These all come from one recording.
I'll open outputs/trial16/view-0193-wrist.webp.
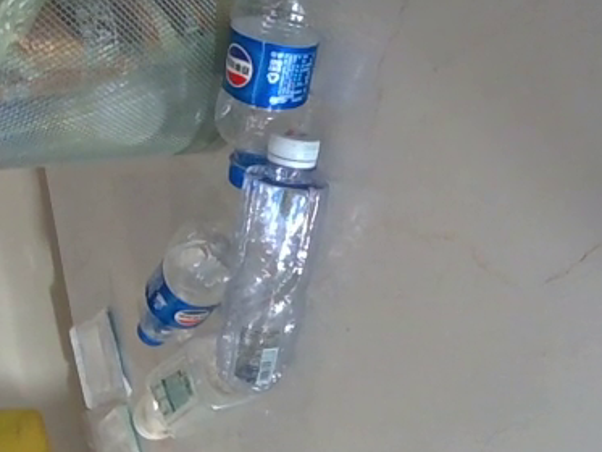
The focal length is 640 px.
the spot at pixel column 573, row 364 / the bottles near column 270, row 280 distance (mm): 191
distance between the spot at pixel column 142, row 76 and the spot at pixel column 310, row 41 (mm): 106
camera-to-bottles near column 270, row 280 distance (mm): 415
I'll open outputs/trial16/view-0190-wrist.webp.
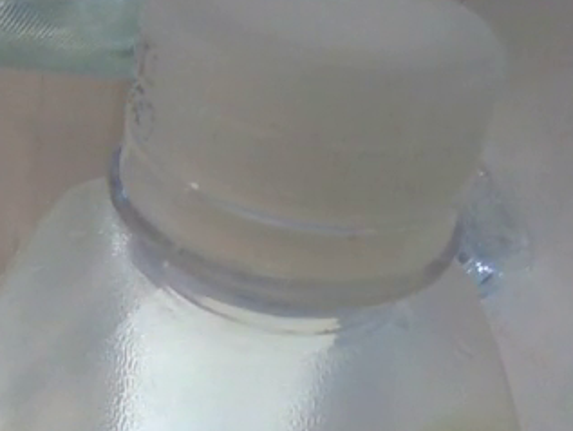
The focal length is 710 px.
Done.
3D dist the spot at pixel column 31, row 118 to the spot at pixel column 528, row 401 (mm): 482
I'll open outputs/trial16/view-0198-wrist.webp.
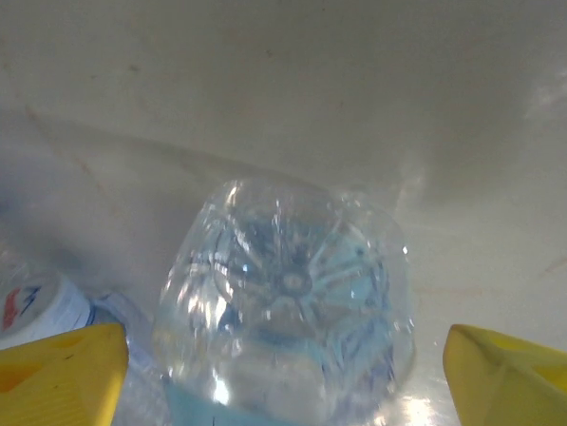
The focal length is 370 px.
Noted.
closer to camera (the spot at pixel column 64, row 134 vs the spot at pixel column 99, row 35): spot at pixel column 99, row 35
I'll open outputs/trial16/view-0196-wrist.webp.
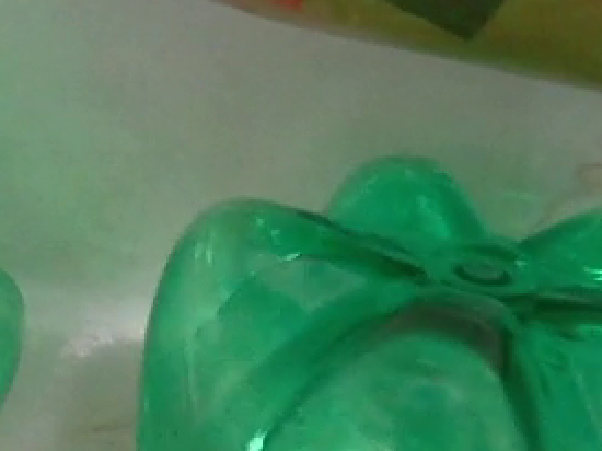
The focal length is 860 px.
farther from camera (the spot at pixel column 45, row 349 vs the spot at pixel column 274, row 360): spot at pixel column 45, row 349
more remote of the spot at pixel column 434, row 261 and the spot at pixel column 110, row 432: spot at pixel column 110, row 432
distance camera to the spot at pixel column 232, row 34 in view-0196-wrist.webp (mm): 107
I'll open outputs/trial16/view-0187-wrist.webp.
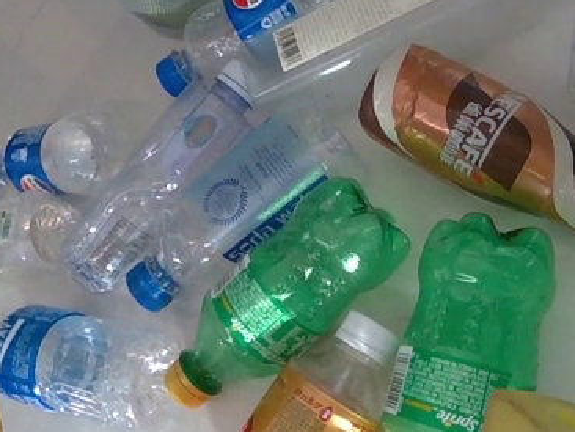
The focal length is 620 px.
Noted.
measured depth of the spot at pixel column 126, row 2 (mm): 465
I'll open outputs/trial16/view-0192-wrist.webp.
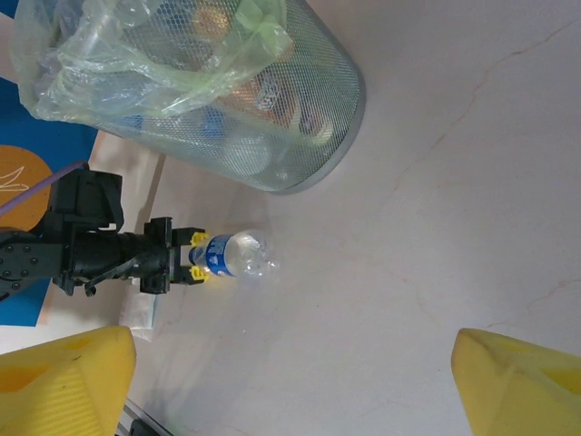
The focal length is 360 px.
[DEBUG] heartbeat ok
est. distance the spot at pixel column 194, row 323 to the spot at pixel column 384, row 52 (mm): 455
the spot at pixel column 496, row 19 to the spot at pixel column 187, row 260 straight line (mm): 451
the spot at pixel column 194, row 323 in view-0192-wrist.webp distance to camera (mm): 534
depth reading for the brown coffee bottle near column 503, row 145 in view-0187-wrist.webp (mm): 304
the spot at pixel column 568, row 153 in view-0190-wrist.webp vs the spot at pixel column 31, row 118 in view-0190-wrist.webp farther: spot at pixel column 31, row 118 in view-0190-wrist.webp
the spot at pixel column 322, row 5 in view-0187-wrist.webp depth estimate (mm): 384
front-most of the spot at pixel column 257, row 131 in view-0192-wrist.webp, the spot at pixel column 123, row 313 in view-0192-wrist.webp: spot at pixel column 257, row 131 in view-0192-wrist.webp
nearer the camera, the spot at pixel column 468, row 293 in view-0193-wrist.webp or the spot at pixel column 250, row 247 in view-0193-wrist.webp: spot at pixel column 468, row 293 in view-0193-wrist.webp
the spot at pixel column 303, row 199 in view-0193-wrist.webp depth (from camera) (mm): 399
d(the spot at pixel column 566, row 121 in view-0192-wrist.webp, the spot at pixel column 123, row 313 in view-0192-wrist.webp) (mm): 720
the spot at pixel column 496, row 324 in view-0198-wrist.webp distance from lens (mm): 133
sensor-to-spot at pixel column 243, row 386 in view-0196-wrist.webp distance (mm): 76
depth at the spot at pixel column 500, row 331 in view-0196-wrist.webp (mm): 74
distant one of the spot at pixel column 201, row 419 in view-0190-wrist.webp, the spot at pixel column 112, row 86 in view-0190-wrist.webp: spot at pixel column 112, row 86 in view-0190-wrist.webp
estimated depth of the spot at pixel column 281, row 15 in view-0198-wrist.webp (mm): 78
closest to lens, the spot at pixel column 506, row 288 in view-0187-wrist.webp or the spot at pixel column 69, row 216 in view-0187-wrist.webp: spot at pixel column 506, row 288 in view-0187-wrist.webp
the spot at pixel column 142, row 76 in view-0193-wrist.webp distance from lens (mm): 395
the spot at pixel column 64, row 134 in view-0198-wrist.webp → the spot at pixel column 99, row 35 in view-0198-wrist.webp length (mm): 37
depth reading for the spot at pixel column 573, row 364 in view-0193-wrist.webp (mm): 304
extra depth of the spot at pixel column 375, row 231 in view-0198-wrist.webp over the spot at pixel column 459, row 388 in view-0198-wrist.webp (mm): 25
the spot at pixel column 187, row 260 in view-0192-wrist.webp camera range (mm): 492
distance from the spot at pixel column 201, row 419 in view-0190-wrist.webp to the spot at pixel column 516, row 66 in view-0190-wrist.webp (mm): 300
